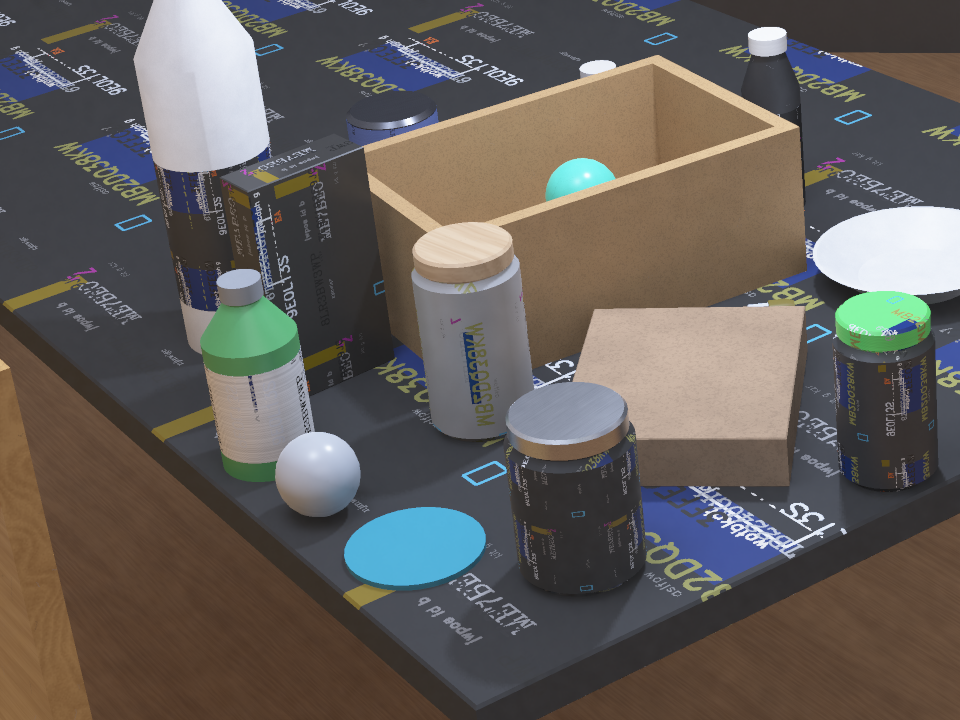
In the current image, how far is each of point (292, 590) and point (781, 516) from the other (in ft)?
4.364

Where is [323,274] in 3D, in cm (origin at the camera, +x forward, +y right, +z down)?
(171.5, -11.3, -6.1)

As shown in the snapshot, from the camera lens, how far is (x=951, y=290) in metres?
1.725

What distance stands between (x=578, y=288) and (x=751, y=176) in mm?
159

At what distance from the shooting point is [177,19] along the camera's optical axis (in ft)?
5.585

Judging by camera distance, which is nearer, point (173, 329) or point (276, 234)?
point (276, 234)

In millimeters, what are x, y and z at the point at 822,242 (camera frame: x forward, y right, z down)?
(1819, 261, -90)

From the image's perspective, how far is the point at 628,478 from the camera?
1.450 metres

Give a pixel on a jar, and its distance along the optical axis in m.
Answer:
(574,488), 1.433 m

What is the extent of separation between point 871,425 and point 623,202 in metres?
0.299

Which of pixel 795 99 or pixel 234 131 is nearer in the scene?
pixel 234 131

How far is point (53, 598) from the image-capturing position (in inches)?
46.90

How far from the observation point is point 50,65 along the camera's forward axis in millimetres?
2426

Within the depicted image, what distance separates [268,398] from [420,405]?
141 mm

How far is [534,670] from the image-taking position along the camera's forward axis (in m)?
1.414

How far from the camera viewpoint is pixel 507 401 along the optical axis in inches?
64.65

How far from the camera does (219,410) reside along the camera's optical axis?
163.0 centimetres

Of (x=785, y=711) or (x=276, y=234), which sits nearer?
(x=276, y=234)
